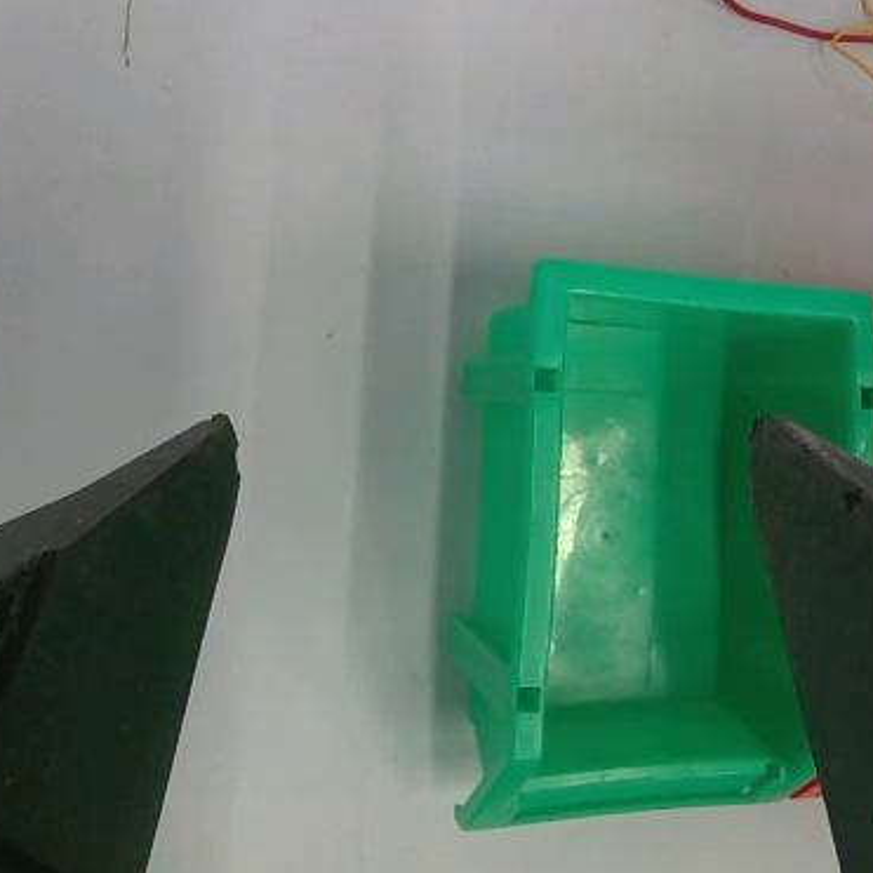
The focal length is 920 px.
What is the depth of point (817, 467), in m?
0.12
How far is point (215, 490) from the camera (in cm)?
13.7
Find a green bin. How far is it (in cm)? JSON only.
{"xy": [620, 645], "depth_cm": 34.5}
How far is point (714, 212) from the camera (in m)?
0.37
